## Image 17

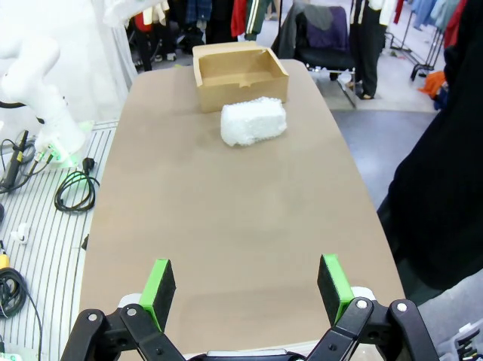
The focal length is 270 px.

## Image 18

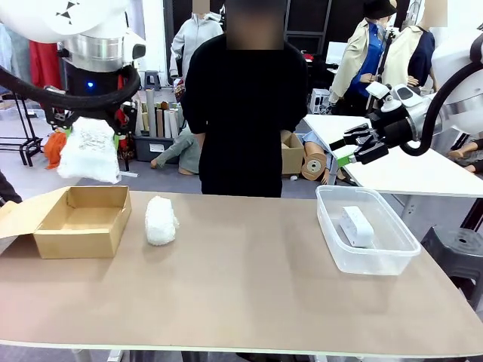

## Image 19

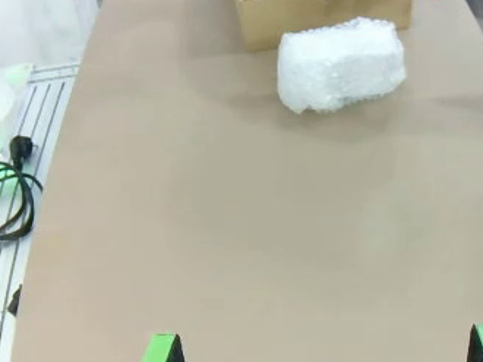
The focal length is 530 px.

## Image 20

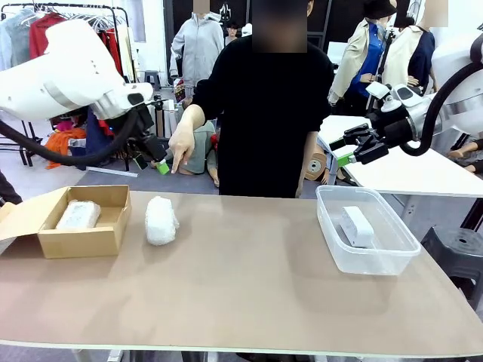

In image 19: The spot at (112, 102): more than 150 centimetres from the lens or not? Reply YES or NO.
NO

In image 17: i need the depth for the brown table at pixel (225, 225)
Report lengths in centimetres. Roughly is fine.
52 centimetres, roughly.

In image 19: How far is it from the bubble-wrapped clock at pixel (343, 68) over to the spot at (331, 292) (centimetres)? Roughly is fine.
The distance is about 26 centimetres.

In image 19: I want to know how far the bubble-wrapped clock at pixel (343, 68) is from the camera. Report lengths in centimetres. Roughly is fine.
I'd say 59 centimetres.

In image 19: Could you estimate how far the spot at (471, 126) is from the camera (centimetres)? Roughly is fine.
The spot at (471, 126) sits about 60 centimetres away.

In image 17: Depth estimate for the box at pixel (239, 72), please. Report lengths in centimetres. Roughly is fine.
The camera is 84 centimetres from the box at pixel (239, 72).

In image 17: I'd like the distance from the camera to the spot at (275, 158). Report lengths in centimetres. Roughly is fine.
That's 62 centimetres.

